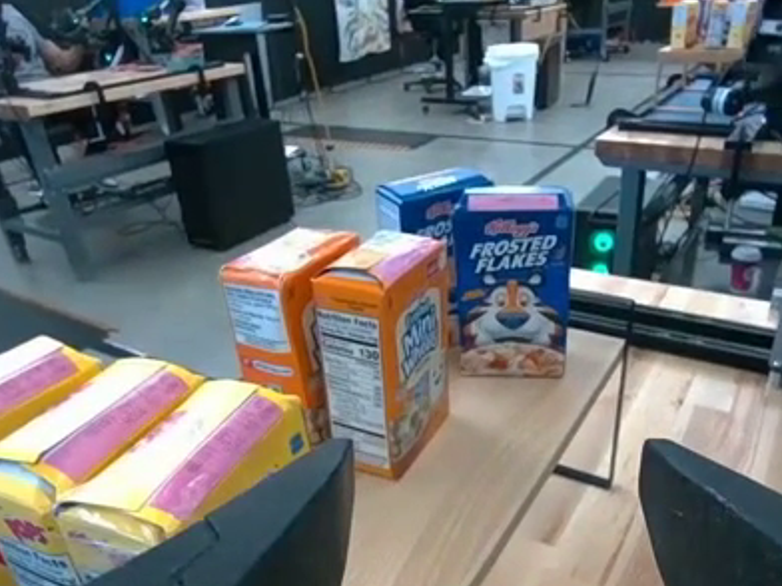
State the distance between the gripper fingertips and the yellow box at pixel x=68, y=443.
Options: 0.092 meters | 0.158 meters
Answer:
0.158 meters
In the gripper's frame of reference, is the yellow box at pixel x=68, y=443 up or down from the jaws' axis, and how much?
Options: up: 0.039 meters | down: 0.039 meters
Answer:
down: 0.039 meters
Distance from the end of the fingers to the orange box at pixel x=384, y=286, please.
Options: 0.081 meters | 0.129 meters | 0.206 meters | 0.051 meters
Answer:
0.206 meters
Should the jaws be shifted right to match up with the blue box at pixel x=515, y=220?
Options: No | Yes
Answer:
Yes
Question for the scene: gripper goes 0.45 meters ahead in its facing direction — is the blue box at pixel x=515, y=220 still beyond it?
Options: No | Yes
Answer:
No
